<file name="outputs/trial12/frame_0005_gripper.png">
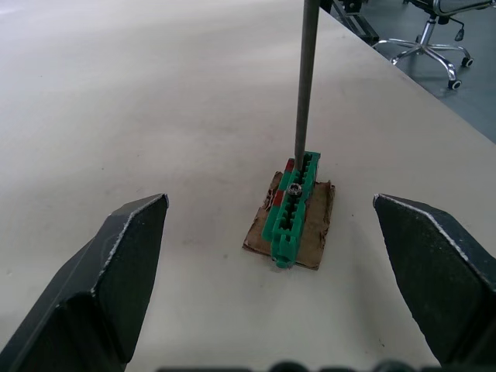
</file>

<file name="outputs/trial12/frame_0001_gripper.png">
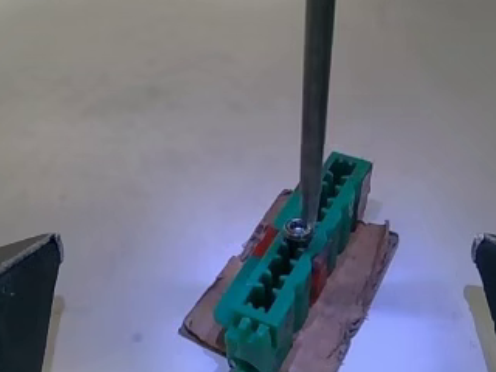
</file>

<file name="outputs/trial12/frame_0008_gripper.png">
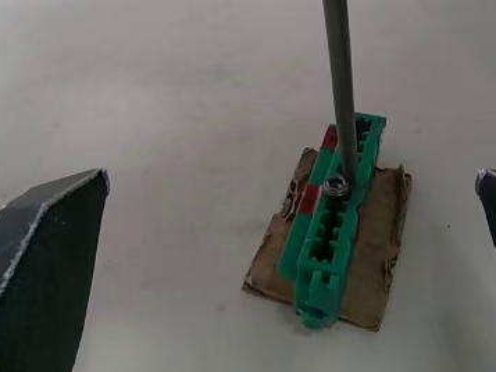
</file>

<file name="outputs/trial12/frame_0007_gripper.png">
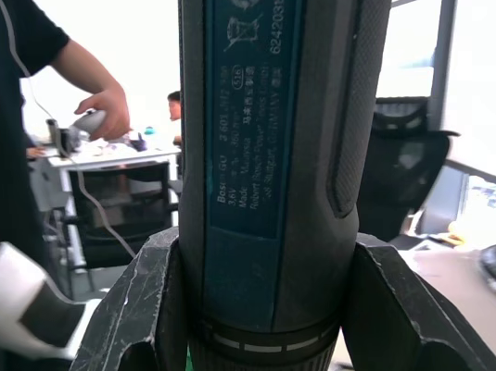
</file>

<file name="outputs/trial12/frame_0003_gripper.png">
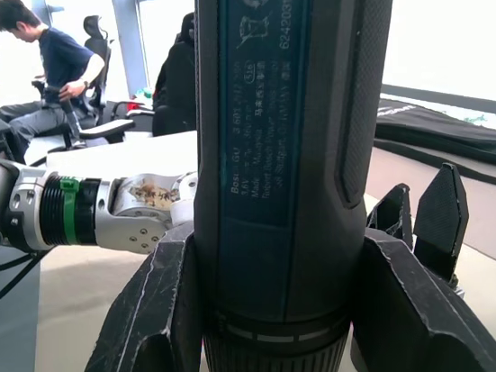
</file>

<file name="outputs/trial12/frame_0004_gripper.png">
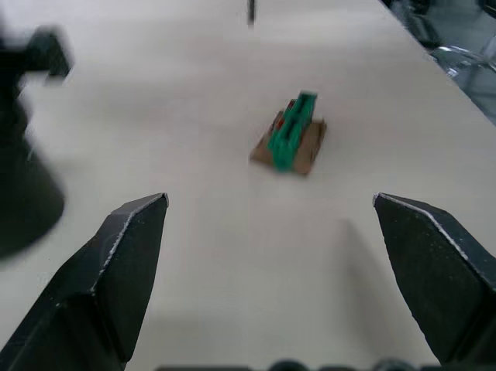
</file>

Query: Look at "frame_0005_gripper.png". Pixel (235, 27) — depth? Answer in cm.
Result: 27.3 cm
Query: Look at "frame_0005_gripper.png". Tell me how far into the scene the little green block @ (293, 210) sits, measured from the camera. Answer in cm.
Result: 10.5 cm
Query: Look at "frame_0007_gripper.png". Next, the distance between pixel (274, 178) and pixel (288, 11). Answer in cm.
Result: 2.6 cm
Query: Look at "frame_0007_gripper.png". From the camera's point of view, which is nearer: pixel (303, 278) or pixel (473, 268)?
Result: pixel (303, 278)
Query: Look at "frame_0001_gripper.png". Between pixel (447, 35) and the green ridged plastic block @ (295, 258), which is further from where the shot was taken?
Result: pixel (447, 35)
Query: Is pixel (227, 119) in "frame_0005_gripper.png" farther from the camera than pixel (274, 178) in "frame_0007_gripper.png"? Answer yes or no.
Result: yes
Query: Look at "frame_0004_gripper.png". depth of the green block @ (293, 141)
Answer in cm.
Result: 13.5 cm
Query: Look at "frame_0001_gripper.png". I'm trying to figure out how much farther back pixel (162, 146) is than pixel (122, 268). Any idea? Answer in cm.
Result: 2.7 cm
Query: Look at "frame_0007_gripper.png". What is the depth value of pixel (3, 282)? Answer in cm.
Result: 28.1 cm
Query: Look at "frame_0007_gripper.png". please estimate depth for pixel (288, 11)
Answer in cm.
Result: 5.5 cm
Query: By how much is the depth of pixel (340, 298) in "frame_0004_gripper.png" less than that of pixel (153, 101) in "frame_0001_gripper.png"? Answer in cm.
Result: 6.3 cm
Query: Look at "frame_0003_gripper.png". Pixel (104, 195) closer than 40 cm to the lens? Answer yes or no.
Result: yes
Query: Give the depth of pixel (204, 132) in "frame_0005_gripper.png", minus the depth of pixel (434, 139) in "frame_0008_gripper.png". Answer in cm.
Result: 2.9 cm
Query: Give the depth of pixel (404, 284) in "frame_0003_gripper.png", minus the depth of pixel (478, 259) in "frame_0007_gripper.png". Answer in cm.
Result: -64.0 cm
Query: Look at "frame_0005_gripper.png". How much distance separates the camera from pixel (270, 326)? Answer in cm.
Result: 9.1 cm
